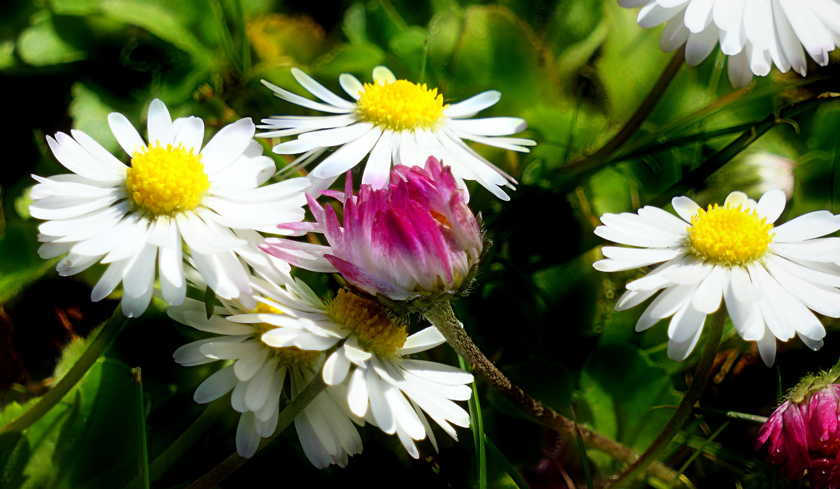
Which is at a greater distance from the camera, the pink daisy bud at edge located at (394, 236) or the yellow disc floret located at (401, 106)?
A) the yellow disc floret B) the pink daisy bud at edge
A
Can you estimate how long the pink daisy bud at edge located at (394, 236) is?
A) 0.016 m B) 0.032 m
A
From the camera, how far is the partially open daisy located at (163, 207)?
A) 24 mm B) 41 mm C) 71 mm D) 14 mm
C
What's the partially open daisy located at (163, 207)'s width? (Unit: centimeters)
2.2 cm.
